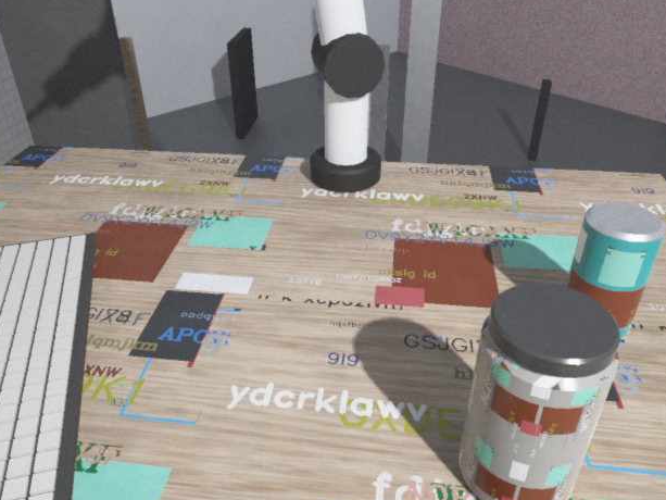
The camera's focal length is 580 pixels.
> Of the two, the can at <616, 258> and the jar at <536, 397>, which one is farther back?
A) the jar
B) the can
B)
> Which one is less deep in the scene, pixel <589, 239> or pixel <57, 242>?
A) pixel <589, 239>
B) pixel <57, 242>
A)
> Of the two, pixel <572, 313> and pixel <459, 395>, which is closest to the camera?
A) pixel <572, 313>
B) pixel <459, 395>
A)
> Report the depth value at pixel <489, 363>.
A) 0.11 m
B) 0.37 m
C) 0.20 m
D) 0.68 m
B)
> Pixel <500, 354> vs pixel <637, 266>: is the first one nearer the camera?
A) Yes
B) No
A)
